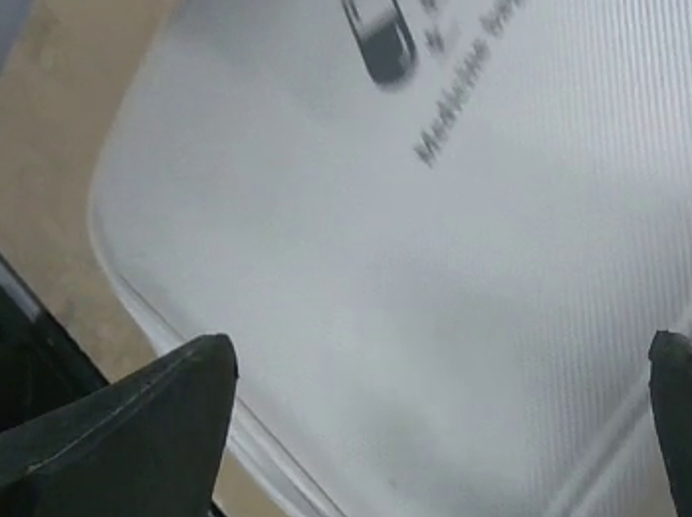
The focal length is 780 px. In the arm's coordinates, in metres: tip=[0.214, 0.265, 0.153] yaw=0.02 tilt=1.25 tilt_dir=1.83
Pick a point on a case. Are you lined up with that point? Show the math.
Case: at (544, 68)
Where the gripper would land if lowered vertically: (550, 379)
Offset right in the picture ~ 0.006 m
Offset up in the picture ~ 0.079 m
Picture right, in the arm's axes = (cos(yaw), sin(yaw)) = (cos(0.02), sin(0.02)) = (1.000, 0.020)
Picture up, in the arm's axes = (-sin(yaw), cos(yaw)) = (-0.020, 1.000)
Move = offset right * picture right + offset up * picture up = 0.006 * (1.000, 0.020) + 0.079 * (-0.020, 1.000) = (0.004, 0.079) m
Target = tip + move = (0.214, 0.265) + (0.004, 0.079) = (0.218, 0.344) m
Distance to move = sqrt(0.004**2 + 0.079**2) = 0.079 m
Lined up (within 0.02 m)? 0.079 >= 0.02, so no
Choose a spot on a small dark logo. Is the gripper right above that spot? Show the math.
Small dark logo: at (377, 22)
Where the gripper would land if lowered vertically: (550, 379)
Offset right in the picture ~ -0.048 m
Offset up in the picture ~ 0.111 m
Picture right, in the arm's axes = (cos(yaw), sin(yaw)) = (cos(0.02), sin(0.02)) = (1.000, 0.020)
Picture up, in the arm's axes = (-sin(yaw), cos(yaw)) = (-0.020, 1.000)
Move = offset right * picture right + offset up * picture up = -0.048 * (1.000, 0.020) + 0.111 * (-0.020, 1.000) = (-0.050, 0.110) m
Target = tip + move = (0.214, 0.265) + (-0.050, 0.110) = (0.164, 0.375) m
Distance to move = sqrt((-0.050)**2 + 0.110**2) = 0.121 m
Lined up (within 0.02 m)? 0.121 >= 0.02, so no
